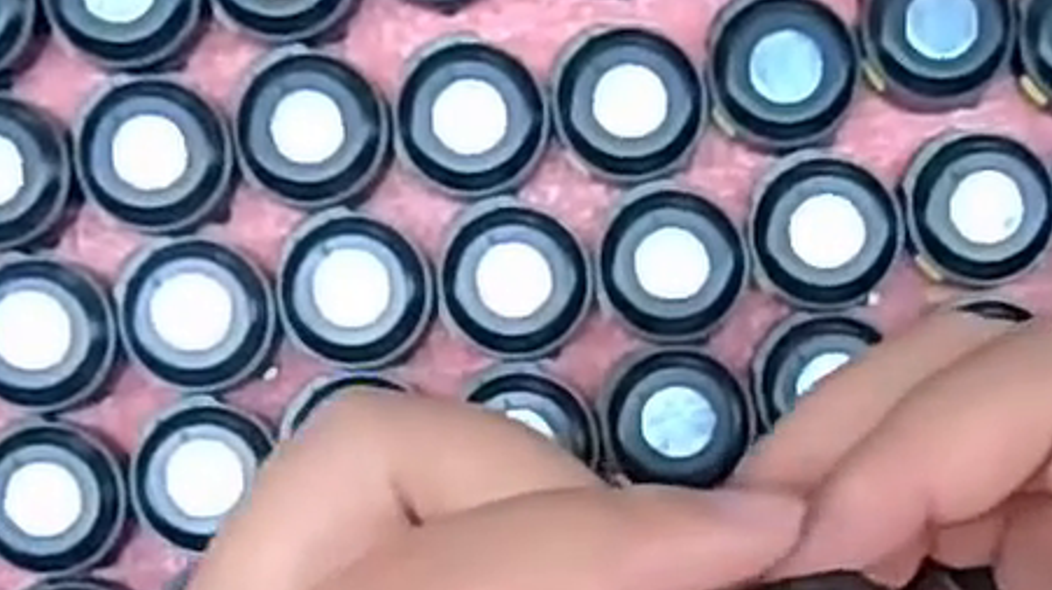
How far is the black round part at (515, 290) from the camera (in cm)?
30.9
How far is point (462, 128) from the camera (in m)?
0.301
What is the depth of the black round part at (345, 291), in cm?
30.8
